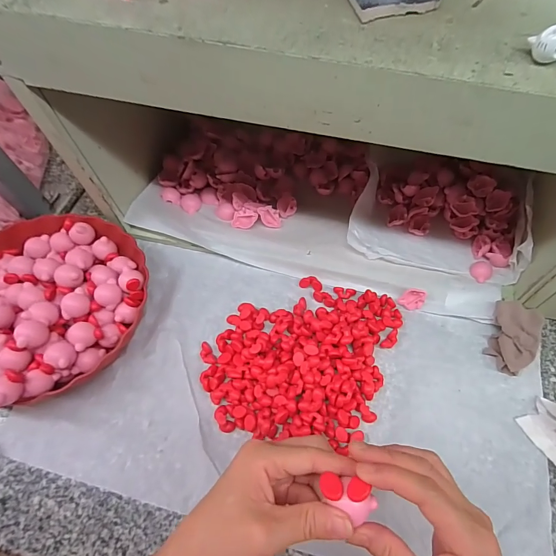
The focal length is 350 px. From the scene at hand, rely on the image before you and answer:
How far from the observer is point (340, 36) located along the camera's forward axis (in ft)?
0.88

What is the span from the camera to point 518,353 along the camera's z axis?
0.40m

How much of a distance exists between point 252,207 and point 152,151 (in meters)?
0.17

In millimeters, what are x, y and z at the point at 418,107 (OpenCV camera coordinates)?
(107, -126, 261)

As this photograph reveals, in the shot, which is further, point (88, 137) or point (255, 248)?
point (255, 248)

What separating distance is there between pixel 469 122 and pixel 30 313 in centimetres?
47.3

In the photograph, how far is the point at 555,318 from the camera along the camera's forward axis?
1.426ft

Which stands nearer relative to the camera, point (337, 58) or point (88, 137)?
point (337, 58)

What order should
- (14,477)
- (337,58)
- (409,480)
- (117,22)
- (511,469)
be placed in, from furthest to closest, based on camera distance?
(14,477), (511,469), (117,22), (337,58), (409,480)

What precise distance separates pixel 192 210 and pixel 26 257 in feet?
0.71

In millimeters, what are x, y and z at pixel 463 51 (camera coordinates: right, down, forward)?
(137, -164, 254)

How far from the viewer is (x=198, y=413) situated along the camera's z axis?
40.9 centimetres

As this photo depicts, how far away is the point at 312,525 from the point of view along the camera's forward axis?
0.654 ft

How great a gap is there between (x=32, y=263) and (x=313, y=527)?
0.45 meters

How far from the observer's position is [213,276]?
51.1 centimetres

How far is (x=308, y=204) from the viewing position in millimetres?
543

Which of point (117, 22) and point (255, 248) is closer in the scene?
point (117, 22)

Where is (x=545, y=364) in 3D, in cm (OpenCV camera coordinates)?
(34.7, 11.2, 41.1)

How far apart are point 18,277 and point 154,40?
33.5 centimetres

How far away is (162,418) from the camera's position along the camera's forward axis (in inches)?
16.22

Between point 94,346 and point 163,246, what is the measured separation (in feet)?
0.56

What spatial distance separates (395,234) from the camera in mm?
509

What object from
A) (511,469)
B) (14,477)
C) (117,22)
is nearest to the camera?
(117,22)
